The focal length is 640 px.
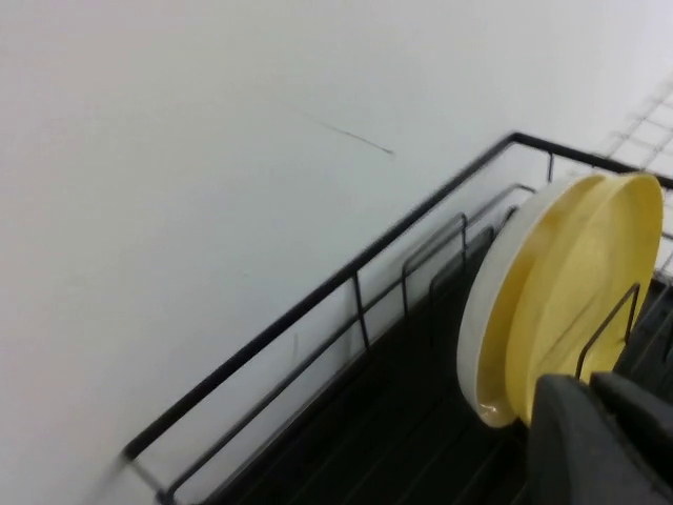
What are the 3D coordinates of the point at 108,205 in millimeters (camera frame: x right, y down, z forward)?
(-105, -24, 293)

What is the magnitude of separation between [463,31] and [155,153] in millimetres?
240

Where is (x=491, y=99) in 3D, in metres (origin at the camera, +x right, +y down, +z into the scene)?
(0.120, -0.125, 0.505)

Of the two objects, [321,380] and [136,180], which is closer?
[136,180]

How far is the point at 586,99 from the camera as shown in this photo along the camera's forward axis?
64.1 centimetres

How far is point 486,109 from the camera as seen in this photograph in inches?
19.98

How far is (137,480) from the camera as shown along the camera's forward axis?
1.287ft

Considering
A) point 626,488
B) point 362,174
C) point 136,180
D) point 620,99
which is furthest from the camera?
point 620,99

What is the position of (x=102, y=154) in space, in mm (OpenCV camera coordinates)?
(-102, -45, 279)

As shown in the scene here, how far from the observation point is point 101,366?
0.333 meters

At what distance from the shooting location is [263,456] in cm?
49.7

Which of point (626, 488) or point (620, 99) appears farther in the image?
point (620, 99)

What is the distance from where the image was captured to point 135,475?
0.387 m

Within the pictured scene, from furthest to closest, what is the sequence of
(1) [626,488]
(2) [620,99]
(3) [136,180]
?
(2) [620,99] → (3) [136,180] → (1) [626,488]

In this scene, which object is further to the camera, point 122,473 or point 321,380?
point 321,380

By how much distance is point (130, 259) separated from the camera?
1.035ft

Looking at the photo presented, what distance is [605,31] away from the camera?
601 mm

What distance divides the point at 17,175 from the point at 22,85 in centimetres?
3.6

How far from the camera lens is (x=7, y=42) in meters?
0.233

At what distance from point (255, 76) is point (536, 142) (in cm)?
33.8

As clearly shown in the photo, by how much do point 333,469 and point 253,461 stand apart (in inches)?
2.46

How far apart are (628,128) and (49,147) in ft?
2.290

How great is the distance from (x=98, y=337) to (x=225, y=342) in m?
0.093
